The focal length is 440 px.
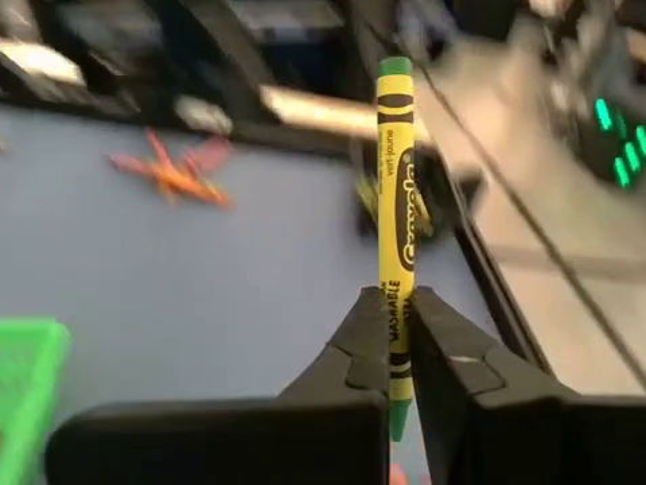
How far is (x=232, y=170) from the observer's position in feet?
1.685

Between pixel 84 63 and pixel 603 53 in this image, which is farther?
pixel 603 53

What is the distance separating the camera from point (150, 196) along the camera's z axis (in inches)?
17.54

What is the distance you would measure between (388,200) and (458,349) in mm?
40

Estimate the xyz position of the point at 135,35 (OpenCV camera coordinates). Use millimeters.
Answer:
(-78, -87, 188)

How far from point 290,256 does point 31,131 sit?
0.325m

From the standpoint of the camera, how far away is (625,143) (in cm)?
283.5

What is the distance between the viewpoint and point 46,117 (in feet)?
1.719

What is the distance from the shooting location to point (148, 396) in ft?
0.928

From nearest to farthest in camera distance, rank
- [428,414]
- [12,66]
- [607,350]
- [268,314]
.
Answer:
[428,414] < [268,314] < [12,66] < [607,350]

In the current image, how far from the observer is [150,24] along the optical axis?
0.607 ft

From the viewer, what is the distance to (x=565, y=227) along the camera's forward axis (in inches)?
93.16

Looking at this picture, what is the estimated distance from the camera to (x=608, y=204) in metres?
2.738

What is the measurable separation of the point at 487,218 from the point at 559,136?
1.833 m

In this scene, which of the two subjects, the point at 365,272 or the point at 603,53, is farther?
the point at 603,53

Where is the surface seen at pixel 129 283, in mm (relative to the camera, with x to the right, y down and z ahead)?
(-150, 32, 352)

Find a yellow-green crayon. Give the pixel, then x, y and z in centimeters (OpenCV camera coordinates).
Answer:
(395,175), at (1.7, -1.5, 9.9)

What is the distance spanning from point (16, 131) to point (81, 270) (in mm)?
239
